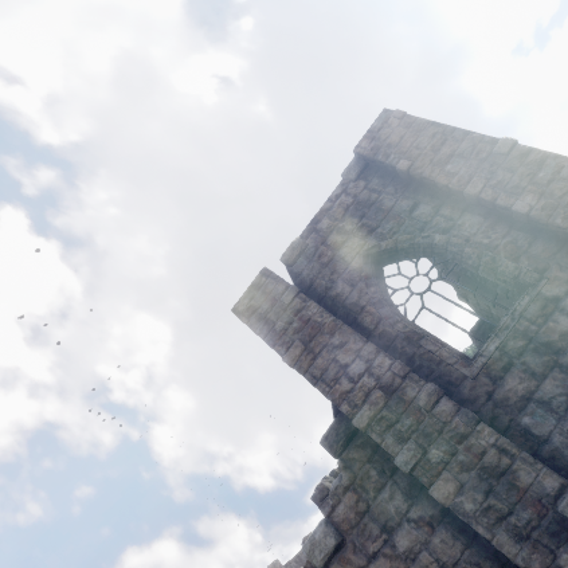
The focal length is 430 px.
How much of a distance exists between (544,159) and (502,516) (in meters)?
5.99

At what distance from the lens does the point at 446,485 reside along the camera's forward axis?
20.0 ft

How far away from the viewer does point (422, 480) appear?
6.32m

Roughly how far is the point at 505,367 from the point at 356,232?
416 cm

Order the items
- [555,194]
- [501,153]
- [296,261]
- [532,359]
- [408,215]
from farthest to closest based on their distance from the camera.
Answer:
[296,261] > [408,215] > [501,153] > [555,194] > [532,359]

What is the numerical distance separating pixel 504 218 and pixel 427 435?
4222 millimetres

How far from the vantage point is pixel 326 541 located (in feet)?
22.9

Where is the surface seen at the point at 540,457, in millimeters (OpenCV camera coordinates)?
(3742, 2508, 5906)

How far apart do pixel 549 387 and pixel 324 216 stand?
5.86 metres

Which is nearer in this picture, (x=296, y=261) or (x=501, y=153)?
(x=501, y=153)

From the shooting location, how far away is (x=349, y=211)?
9.74 m

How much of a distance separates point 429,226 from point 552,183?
2251 millimetres

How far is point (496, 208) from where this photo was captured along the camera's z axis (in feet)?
25.5

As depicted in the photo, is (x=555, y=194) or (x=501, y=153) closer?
(x=555, y=194)

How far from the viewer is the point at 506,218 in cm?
771

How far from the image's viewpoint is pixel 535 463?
18.5ft

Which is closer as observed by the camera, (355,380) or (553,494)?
(553,494)

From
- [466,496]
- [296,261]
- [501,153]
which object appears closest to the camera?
[466,496]

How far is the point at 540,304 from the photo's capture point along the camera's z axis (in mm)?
6778

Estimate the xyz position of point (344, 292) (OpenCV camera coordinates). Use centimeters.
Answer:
(132, 17, 891)

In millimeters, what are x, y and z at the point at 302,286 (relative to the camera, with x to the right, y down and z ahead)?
(480, 64, 9578)

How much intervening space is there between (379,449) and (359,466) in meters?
0.47

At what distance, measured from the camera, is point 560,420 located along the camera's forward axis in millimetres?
5960
